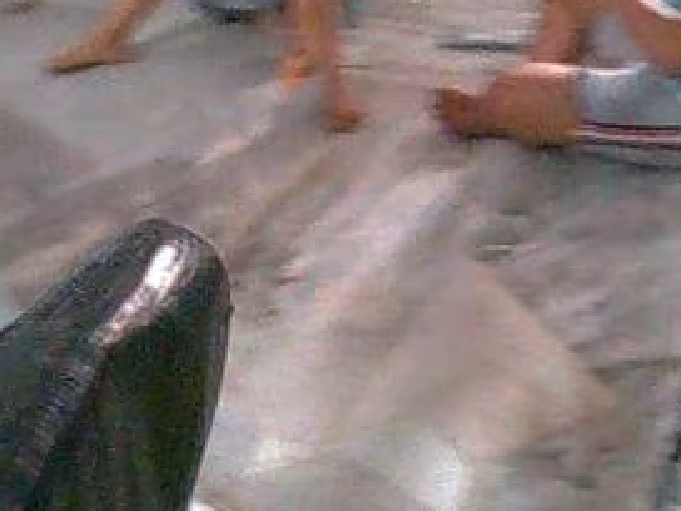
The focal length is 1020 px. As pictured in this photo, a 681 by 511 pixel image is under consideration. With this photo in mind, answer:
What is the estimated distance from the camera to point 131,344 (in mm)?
78

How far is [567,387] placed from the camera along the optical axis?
3.863 feet

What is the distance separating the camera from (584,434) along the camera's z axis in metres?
1.117

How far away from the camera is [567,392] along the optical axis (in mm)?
1170

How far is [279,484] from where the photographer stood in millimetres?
1080

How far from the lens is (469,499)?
1054mm

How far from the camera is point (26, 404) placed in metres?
0.070

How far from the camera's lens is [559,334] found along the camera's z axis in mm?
1247

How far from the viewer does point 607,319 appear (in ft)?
4.153
